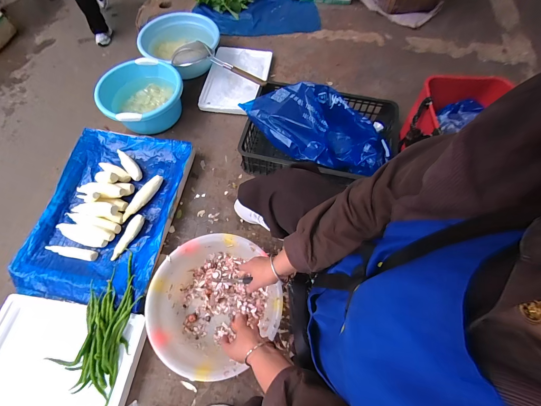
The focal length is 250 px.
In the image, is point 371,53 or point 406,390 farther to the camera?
point 371,53

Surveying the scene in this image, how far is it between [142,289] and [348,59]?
4.832ft

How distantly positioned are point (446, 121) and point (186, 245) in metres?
0.988

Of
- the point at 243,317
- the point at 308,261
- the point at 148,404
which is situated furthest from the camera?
the point at 148,404

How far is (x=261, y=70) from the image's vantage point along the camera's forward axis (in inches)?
50.08

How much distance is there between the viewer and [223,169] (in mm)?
1037

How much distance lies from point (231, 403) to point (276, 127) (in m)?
0.892

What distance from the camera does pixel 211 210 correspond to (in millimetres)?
952

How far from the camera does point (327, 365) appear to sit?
363 mm

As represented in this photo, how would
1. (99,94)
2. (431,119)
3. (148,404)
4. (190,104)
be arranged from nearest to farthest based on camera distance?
(148,404), (431,119), (99,94), (190,104)

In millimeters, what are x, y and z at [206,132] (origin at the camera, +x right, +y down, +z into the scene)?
(-295, -322, 1129)

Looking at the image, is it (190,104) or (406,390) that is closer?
(406,390)

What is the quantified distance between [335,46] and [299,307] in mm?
1478

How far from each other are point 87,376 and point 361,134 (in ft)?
3.735

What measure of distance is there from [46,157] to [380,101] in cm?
222.6

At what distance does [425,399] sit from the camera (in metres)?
0.172

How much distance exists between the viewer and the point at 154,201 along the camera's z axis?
0.944 meters

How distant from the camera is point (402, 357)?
0.189 metres

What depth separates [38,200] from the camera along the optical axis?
1.500 meters

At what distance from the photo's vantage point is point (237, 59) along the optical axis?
4.220 feet

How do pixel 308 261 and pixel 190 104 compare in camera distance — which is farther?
pixel 190 104

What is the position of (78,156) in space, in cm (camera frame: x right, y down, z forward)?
(-75.9, -18.2, 97.2)

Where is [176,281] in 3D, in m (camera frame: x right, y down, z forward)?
(-0.313, 0.260, 0.816)
